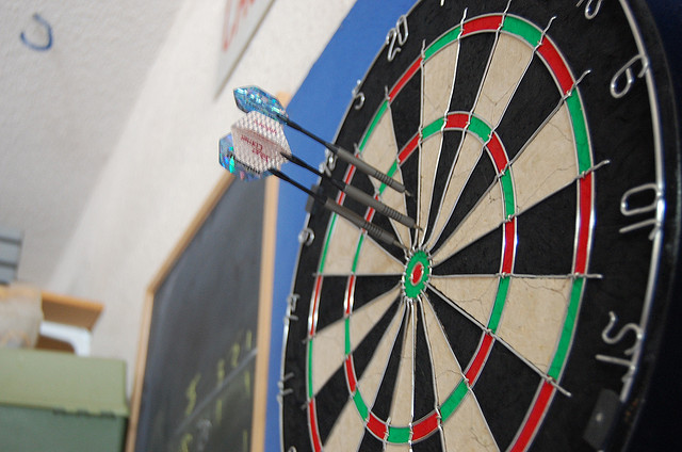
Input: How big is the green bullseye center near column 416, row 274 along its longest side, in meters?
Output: Approximately 0.03 m
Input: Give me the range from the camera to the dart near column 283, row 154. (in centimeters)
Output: Approximately 70 cm
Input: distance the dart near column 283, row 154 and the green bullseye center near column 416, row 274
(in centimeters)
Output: Approximately 11 cm
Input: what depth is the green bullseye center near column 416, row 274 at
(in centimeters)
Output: Approximately 71 cm
